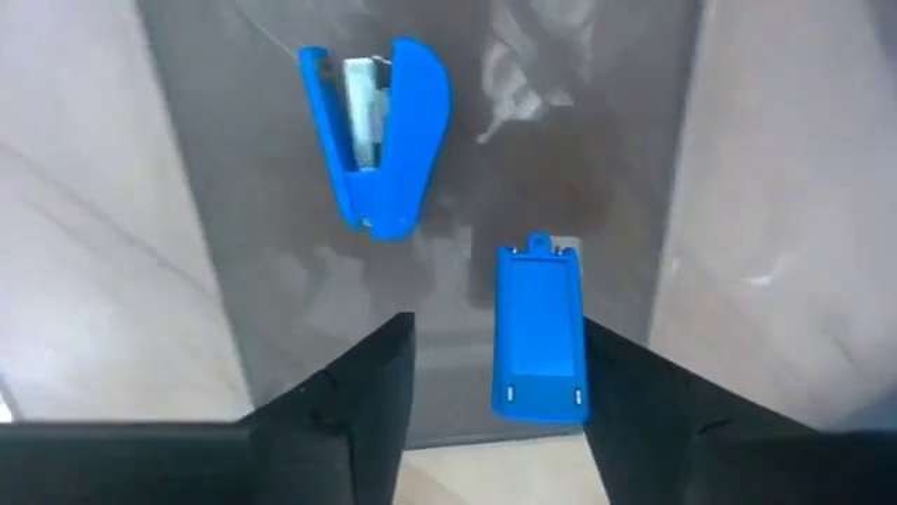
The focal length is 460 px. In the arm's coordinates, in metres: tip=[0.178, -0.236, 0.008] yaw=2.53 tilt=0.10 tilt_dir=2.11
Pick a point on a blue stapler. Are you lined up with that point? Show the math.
Blue stapler: pixel (540, 334)
Where the gripper would land: (493, 332)
Gap right in the picture ≈ 0.004 m
Gap up in the picture ≈ 0.013 m
Picture right, in the arm's axes = (cos(yaw), sin(yaw)) = (cos(2.53), sin(2.53)) = (-0.819, 0.574)
Picture up, in the arm's axes = (-sin(yaw), cos(yaw)) = (-0.574, -0.819)
Move = gap right * picture right + gap up * picture up = 0.004 * (-0.819, 0.574) + 0.013 * (-0.574, -0.819) = (-0.011, -0.008) m
New position = tip + move = (0.178, -0.236) + (-0.011, -0.008) = (0.167, -0.244) m
Distance to move = sqrt((-0.011)^2 + (-0.008)^2) = 0.014 m
Lined up (within 0.02 m)? 0.014 < 0.02, so yes
